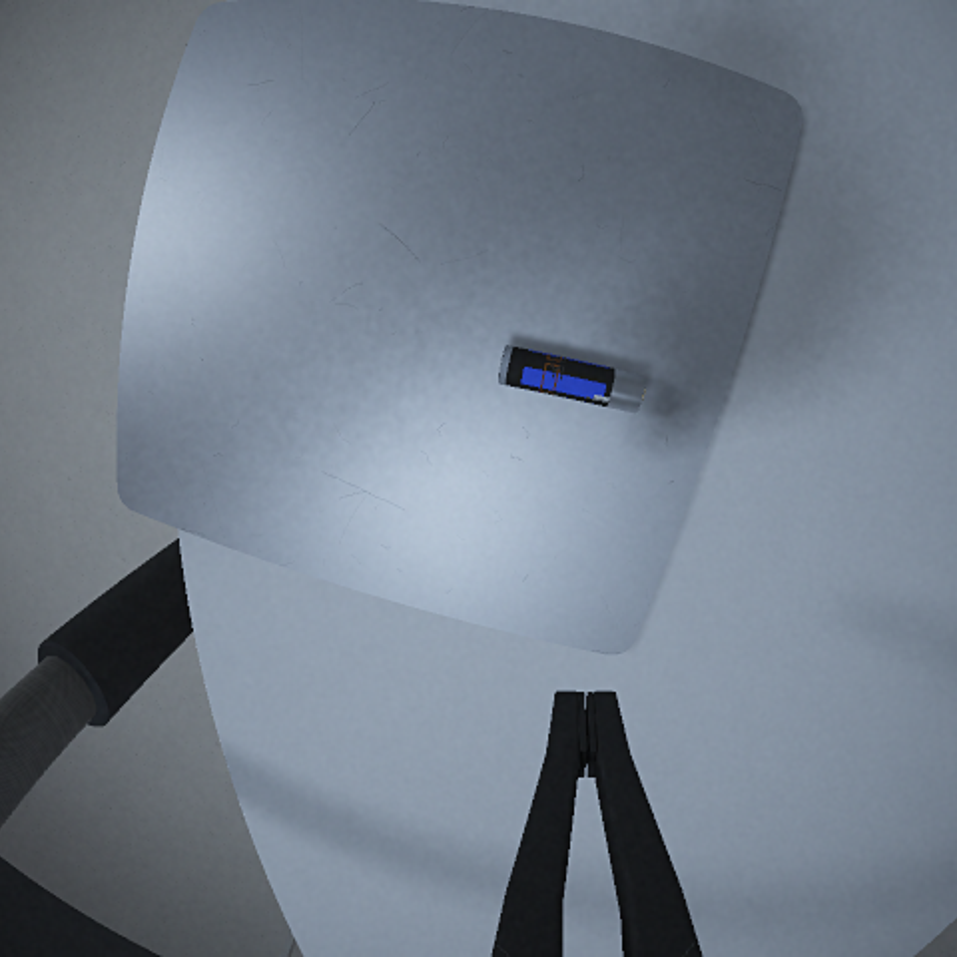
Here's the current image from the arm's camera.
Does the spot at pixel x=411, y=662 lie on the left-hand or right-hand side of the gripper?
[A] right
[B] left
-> B
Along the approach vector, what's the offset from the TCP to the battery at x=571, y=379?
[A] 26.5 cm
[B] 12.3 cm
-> B
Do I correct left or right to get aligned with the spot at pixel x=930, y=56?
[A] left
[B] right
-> B
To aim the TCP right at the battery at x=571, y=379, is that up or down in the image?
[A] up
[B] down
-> A
